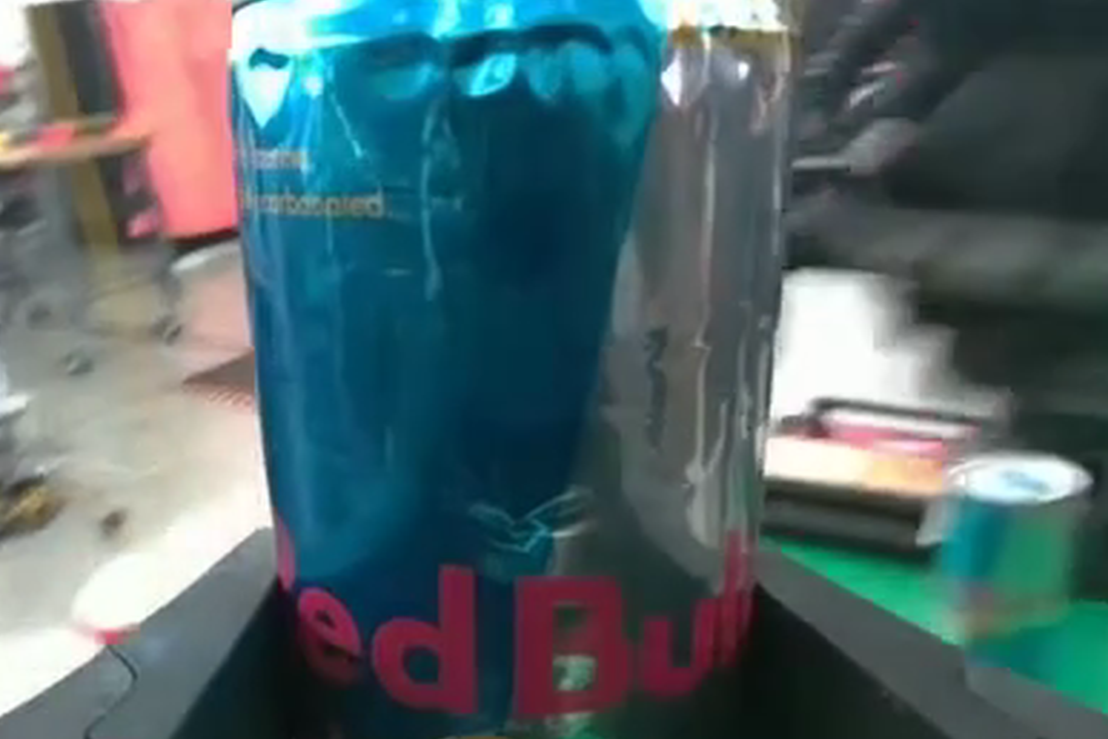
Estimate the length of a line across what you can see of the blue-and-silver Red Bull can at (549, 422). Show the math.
Real size ≈ 4.4 cm
Endpoints: (261, 422), (763, 422)
Size in the image = 763 − 261 = 502 px
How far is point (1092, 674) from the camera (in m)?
0.500
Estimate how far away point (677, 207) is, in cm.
6.8
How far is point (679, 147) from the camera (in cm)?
6.7
